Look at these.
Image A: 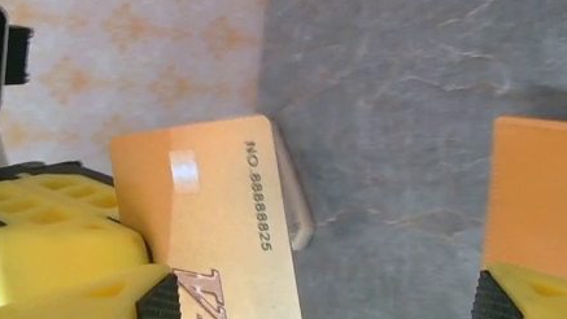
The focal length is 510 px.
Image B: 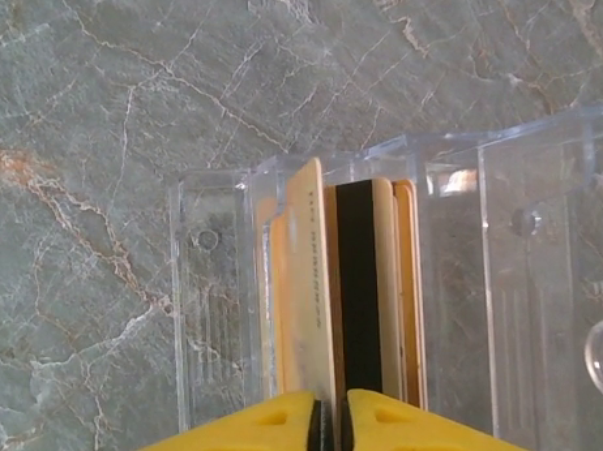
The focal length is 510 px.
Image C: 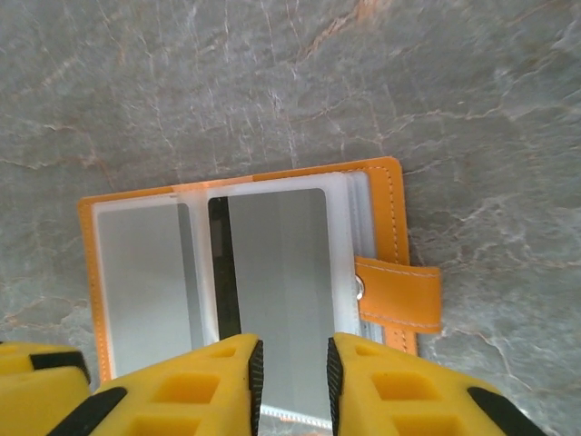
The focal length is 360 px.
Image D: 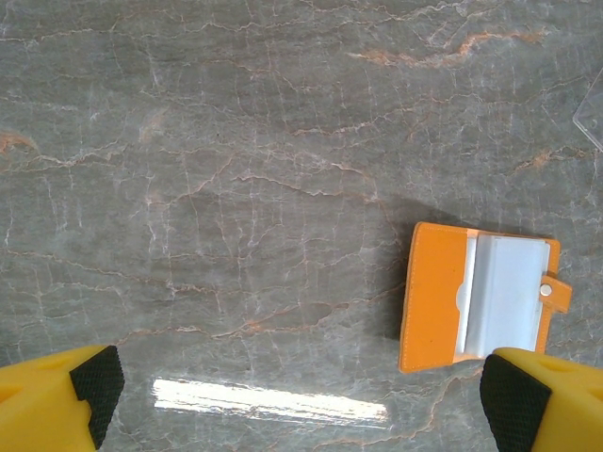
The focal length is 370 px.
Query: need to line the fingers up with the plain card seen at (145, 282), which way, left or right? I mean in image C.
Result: left
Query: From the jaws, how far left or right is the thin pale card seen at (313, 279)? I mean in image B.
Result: 0.4 centimeters to the left
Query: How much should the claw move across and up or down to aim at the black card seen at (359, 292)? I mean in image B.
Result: 0.6 centimeters to the right, then 1.2 centimeters up
